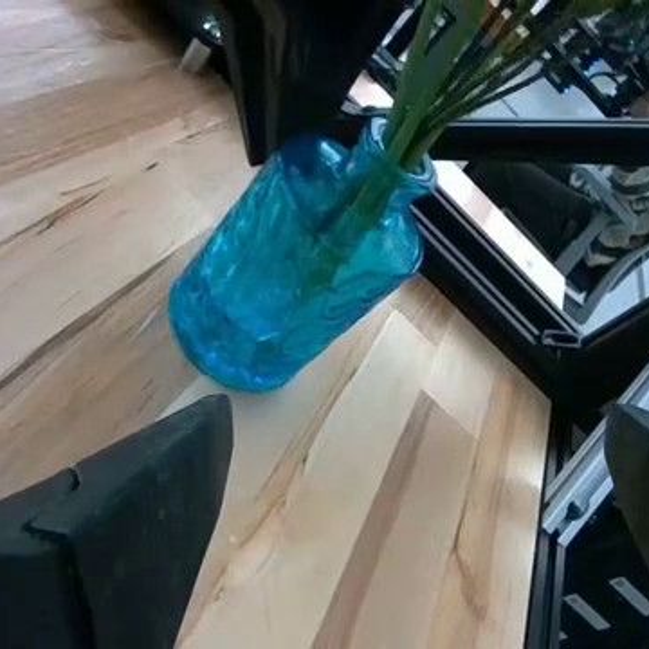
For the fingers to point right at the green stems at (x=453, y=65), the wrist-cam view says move up.
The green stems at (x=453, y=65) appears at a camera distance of 158mm.
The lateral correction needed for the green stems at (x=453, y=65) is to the right.
